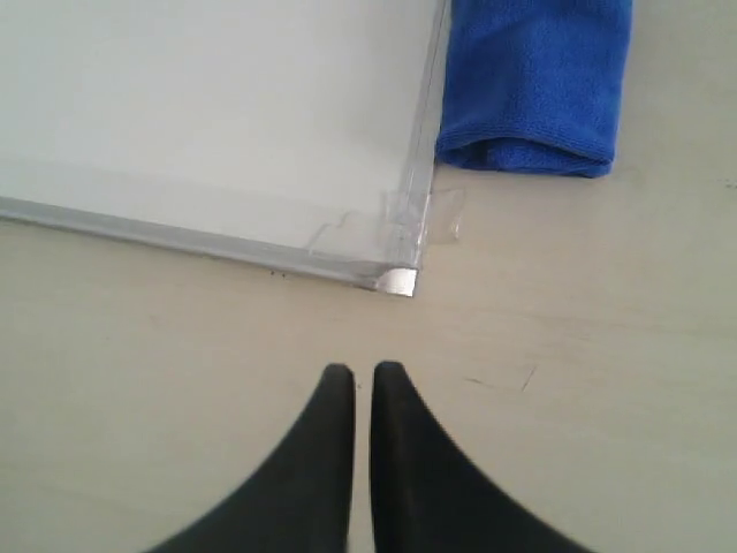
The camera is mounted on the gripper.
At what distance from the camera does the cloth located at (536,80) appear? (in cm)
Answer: 25.3 cm.
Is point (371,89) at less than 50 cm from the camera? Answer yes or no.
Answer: Yes.
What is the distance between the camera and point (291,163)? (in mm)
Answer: 320 mm.
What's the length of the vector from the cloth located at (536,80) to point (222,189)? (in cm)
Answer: 18.0 cm.
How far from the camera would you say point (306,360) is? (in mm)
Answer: 308 mm.
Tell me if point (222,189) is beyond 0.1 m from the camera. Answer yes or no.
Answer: Yes.
